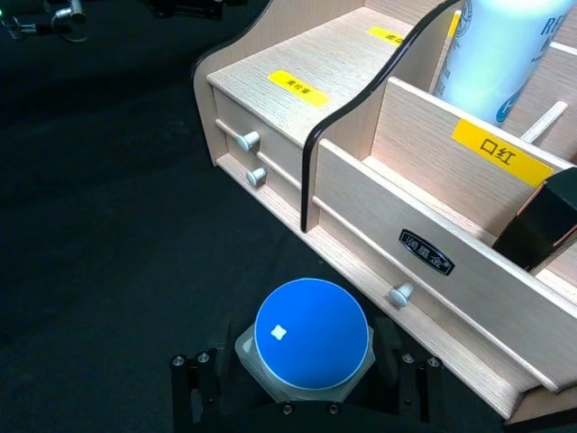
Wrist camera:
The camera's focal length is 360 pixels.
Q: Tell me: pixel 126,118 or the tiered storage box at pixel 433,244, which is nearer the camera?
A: tiered storage box at pixel 433,244
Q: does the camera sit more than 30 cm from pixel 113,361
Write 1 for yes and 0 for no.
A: 0
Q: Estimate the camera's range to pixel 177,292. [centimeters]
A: 24.0
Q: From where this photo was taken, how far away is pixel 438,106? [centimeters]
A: 19.1
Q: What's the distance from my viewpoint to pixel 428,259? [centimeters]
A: 17.8
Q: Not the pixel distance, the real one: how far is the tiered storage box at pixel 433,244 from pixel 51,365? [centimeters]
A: 23.0
